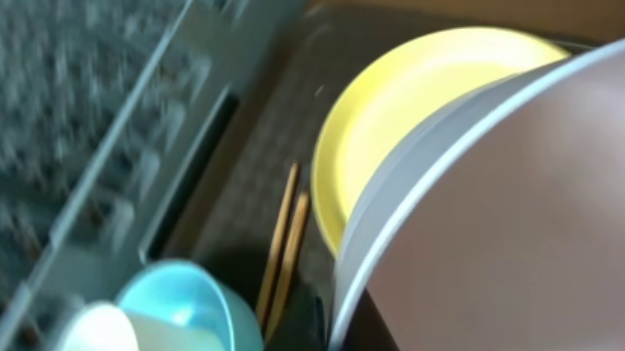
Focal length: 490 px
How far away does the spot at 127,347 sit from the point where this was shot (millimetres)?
About 266 mm.
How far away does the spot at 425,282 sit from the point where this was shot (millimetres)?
About 131 mm.
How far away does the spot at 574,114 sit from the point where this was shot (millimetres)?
About 120 mm.
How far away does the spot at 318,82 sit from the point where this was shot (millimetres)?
About 383 mm.
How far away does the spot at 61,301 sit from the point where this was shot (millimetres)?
About 333 mm.
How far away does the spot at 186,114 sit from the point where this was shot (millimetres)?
About 360 mm.
